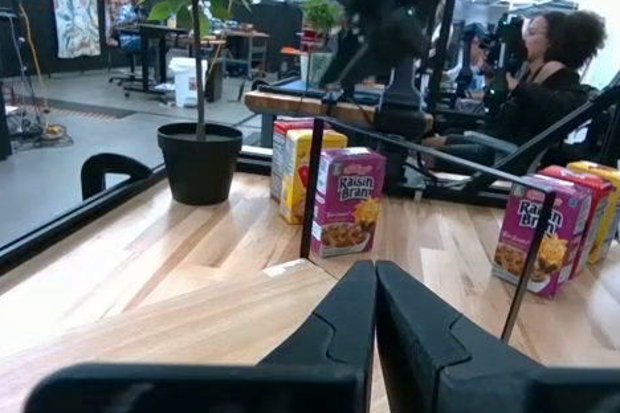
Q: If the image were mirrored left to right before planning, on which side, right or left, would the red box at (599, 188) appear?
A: left
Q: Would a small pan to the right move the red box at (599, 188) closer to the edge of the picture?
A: no
